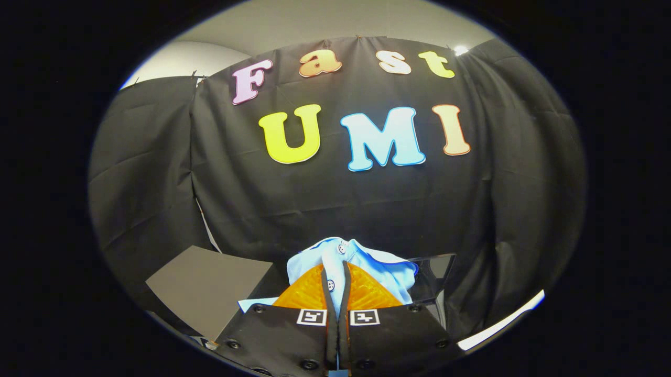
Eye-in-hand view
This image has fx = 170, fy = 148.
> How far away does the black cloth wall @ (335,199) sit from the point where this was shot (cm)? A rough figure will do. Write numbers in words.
eighty-three centimetres
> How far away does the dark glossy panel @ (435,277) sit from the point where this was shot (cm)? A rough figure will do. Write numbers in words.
thirty centimetres
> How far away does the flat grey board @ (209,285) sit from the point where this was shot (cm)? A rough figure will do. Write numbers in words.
twenty-six centimetres
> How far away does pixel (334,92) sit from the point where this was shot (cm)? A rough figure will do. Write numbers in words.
sixty-eight centimetres
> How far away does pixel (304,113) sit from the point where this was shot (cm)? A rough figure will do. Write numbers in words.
seventy-three centimetres
